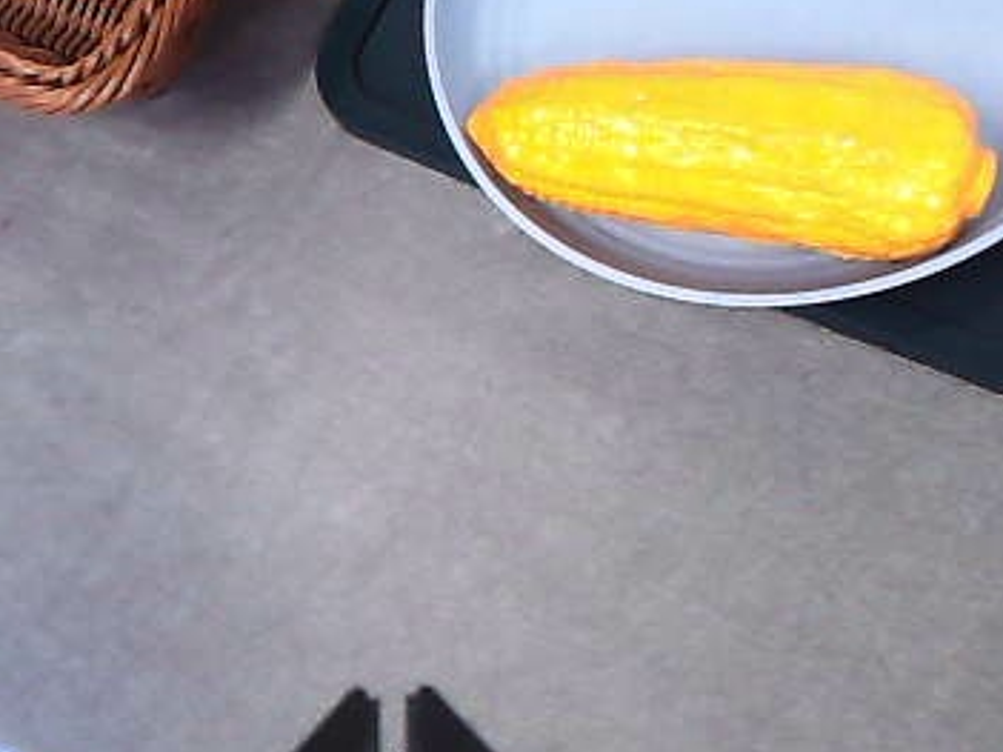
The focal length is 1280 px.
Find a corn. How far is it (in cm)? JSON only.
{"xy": [841, 161], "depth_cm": 32.0}
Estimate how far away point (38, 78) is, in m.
0.382
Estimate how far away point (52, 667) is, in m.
0.397
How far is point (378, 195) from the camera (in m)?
0.413
